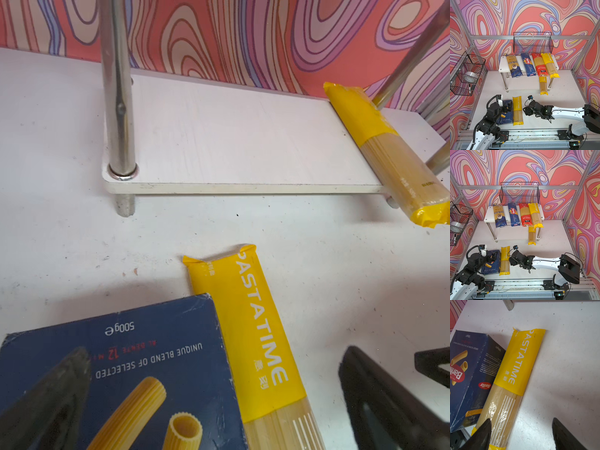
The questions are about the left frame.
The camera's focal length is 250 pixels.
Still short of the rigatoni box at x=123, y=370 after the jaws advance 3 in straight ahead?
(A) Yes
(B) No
B
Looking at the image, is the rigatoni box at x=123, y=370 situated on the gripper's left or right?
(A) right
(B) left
B
